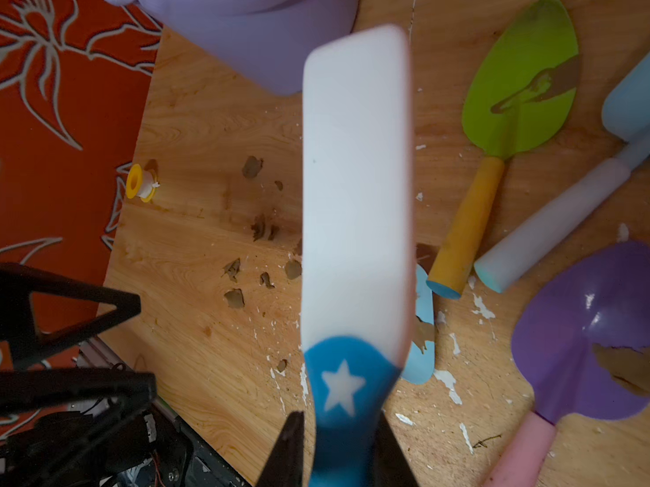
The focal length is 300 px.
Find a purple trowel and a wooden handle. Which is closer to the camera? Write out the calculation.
Purple trowel: pixel (592, 340), depth ≈ 18.8 cm
Wooden handle: pixel (453, 263), depth ≈ 20.8 cm
Compare the depths: 18.8 < 20.8
Answer: purple trowel
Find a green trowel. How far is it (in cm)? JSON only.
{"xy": [524, 84], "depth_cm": 22.7}
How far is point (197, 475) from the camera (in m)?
0.371
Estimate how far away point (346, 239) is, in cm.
7.0
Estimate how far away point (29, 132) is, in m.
0.500
